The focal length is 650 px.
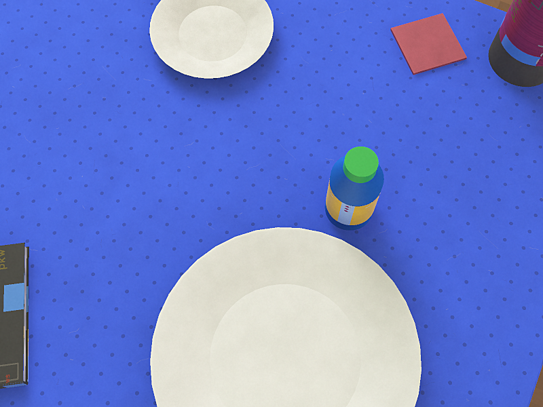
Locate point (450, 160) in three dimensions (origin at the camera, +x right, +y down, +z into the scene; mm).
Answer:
(190, -46, 696)

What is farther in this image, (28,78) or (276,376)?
(28,78)

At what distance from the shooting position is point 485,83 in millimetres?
733

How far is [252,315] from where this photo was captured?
0.63m

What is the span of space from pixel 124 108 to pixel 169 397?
0.32m

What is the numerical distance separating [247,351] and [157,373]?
0.09 m

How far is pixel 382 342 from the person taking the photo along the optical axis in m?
0.61

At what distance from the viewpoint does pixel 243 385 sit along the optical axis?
0.60 metres

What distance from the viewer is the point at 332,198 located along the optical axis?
62.0 centimetres

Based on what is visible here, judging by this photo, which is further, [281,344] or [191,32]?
[191,32]

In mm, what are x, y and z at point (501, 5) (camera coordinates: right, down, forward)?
(616, -532, 1754)

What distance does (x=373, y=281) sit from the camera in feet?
2.05

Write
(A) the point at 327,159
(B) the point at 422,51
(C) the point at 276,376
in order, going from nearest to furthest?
(C) the point at 276,376 < (A) the point at 327,159 < (B) the point at 422,51

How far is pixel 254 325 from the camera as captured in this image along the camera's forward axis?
0.62 meters

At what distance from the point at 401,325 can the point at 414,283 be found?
54 mm

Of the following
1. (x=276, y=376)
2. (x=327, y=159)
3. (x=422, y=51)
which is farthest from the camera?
(x=422, y=51)

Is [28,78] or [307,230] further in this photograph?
[28,78]

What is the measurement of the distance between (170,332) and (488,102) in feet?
1.39

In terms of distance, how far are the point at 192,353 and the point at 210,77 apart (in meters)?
0.30

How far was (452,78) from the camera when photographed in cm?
73.6

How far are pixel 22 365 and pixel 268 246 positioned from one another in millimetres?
253

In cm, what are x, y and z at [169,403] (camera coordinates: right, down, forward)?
(-9.1, 17.8, 58.2)

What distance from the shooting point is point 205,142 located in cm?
70.6
